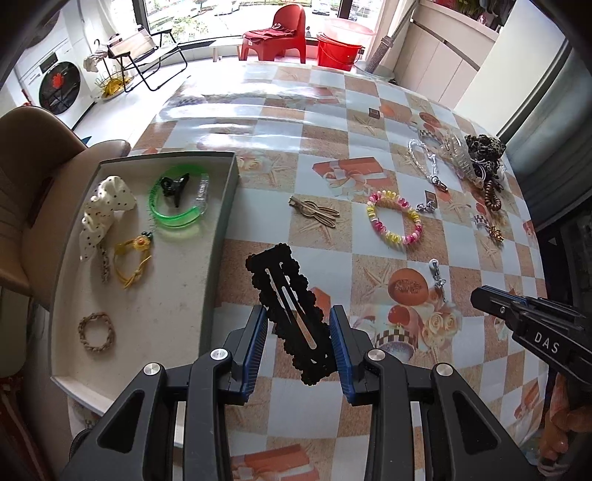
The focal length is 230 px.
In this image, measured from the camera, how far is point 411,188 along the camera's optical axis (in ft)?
0.887

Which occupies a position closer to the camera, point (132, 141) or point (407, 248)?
point (407, 248)

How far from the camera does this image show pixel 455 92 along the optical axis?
0.674m

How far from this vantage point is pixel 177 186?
216 mm

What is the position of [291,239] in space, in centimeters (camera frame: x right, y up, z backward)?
(-0.7, 1.3, -22.9)

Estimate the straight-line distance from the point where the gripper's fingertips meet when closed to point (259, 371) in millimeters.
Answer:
95

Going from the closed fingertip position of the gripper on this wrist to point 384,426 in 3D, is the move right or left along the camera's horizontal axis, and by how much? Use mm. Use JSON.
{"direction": "right", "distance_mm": 24}

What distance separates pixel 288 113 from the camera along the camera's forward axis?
0.298m

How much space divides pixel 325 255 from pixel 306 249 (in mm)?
20

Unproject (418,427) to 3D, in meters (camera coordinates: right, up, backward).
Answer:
(0.131, -0.189, -0.168)

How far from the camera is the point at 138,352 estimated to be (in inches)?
6.65

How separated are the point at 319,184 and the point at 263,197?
0.222 feet

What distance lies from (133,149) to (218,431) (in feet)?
1.233

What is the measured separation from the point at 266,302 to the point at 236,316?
0.091 meters

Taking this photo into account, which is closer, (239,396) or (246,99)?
(239,396)

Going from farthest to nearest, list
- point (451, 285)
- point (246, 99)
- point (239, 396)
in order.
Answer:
point (246, 99), point (451, 285), point (239, 396)

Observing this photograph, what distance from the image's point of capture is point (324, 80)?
13.22 inches

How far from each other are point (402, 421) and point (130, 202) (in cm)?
29.4

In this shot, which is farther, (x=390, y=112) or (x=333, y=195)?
(x=390, y=112)

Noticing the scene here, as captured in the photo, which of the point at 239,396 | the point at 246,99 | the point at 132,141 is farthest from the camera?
the point at 132,141

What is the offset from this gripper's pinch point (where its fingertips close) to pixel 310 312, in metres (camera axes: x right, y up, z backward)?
(0.007, 0.002, 0.008)

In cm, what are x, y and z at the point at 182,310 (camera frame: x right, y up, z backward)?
(-10.9, -5.4, -19.1)

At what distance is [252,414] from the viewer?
6.56 inches

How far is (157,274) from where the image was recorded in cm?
19.8

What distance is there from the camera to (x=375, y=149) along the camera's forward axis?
0.289m

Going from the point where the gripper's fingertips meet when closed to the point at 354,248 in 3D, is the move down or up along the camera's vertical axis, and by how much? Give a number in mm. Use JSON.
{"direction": "up", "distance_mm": 39}

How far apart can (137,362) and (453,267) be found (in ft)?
1.217
